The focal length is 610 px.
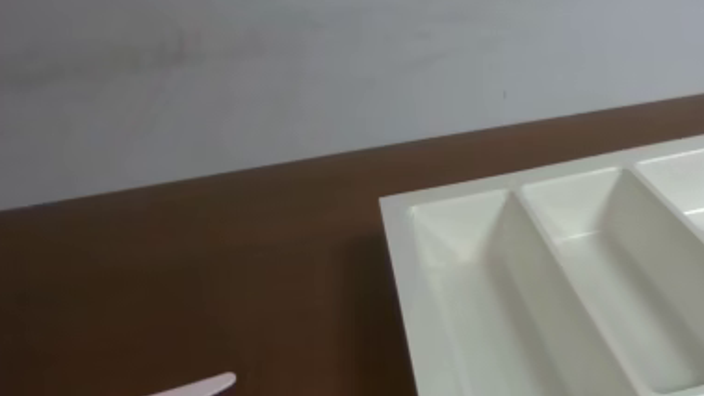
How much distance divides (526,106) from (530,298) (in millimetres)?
300

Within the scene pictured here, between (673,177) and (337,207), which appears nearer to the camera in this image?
(673,177)

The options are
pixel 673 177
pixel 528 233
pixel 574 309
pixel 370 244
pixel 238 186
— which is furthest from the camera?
pixel 238 186

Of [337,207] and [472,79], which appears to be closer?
[337,207]

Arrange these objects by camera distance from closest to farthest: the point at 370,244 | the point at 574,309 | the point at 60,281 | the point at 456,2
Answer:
the point at 574,309 → the point at 370,244 → the point at 60,281 → the point at 456,2

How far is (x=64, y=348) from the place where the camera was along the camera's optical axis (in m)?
0.435

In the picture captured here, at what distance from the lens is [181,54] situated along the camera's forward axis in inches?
23.67

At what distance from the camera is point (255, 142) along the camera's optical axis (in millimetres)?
637

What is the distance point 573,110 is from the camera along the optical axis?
0.611m

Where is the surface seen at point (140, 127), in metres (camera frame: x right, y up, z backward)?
(-0.203, 0.067, -0.634)

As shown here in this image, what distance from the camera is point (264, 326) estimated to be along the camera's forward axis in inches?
16.14

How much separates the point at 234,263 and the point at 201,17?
0.238 metres

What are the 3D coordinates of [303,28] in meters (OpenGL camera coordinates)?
(-0.042, 0.156, -0.586)

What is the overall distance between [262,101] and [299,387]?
340 millimetres

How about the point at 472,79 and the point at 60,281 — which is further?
the point at 472,79

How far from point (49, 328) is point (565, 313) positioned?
0.362m

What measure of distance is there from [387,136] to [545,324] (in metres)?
0.330

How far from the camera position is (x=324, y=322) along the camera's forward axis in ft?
1.307

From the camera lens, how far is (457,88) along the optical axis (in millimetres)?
605

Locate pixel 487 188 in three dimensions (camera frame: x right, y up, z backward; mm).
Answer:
(93, 6, -407)

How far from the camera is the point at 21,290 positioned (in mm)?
517

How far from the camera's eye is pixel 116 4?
1.916ft

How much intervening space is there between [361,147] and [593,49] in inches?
10.01
